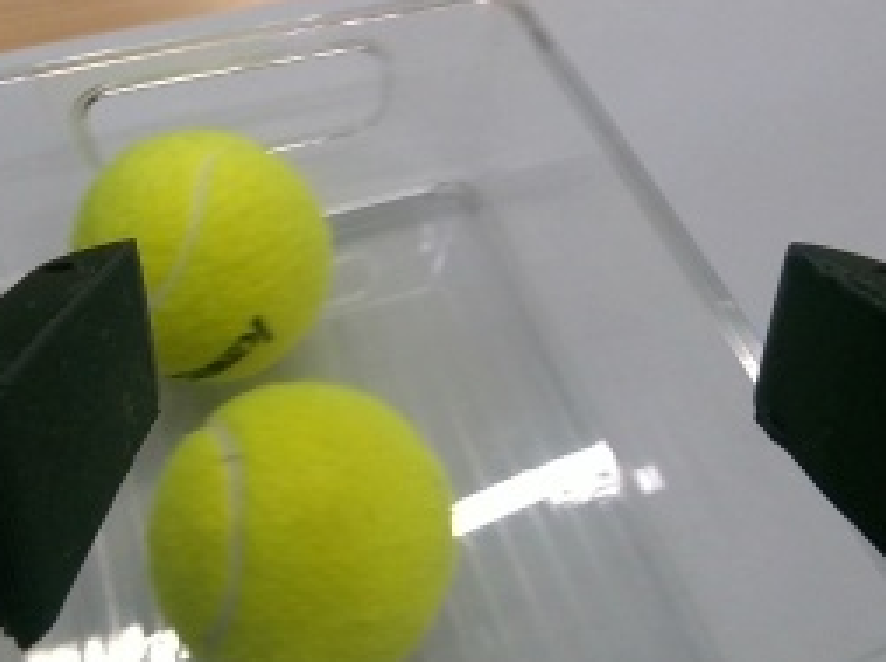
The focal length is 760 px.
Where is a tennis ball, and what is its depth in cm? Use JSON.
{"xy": [299, 530], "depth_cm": 14.2}
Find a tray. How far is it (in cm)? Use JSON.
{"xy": [681, 628], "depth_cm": 19.8}
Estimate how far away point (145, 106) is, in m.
0.246
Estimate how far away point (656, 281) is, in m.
0.253
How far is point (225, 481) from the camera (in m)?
0.145
